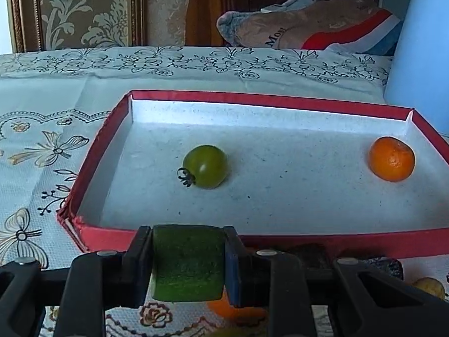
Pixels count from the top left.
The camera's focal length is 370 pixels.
### An arrow in the image starts at the small orange located at (x=390, y=159) and ends at the green tomato located at (x=205, y=166). Ignoring vertical movement, which way does it point, left or right?
left

### To slide the small orange located at (x=390, y=159) away from the centre of the photo, which side of it should you push on, right or left?
left

